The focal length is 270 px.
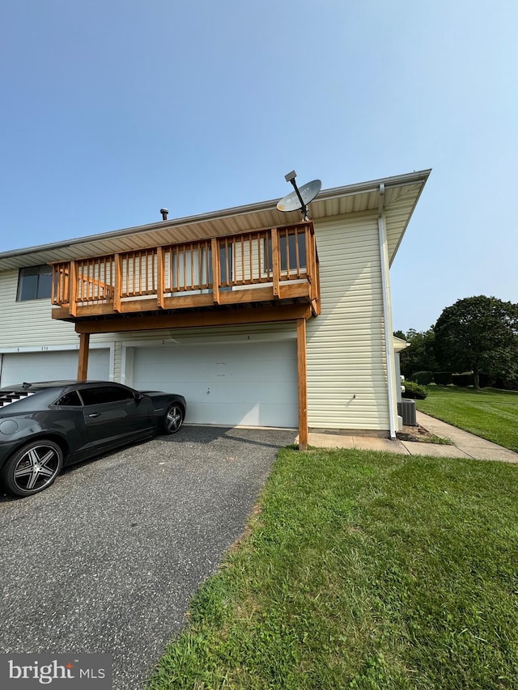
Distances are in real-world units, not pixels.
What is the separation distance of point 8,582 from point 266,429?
503 cm

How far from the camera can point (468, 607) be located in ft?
5.65

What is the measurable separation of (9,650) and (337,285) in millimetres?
6796

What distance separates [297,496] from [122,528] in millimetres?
1869

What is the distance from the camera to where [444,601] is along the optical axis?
1.77 meters

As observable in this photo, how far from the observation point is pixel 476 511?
285 centimetres

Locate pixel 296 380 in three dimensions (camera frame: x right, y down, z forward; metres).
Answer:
(0.94, 0.88, 6.67)

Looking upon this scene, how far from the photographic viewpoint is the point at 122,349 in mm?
7785

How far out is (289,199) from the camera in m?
5.23

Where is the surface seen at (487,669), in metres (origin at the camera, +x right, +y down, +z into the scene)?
(1.16, 1.65, 1.37)

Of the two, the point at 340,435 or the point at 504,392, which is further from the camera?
the point at 504,392

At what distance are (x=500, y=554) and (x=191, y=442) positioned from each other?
460 cm

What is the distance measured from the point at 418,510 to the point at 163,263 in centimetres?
557

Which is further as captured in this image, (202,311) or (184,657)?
(202,311)

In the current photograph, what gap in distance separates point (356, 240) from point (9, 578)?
7.49 meters

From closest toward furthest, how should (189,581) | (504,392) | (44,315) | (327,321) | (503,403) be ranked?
1. (189,581)
2. (327,321)
3. (44,315)
4. (503,403)
5. (504,392)

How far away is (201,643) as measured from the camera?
4.88ft

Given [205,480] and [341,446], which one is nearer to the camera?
[205,480]

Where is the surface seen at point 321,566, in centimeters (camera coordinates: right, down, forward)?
(48, 171, 207)

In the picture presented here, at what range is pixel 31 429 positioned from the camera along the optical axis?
10.8 ft

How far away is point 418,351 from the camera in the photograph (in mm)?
32094

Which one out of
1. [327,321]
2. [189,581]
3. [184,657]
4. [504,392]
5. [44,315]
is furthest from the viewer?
[504,392]

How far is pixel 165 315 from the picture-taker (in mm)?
5906
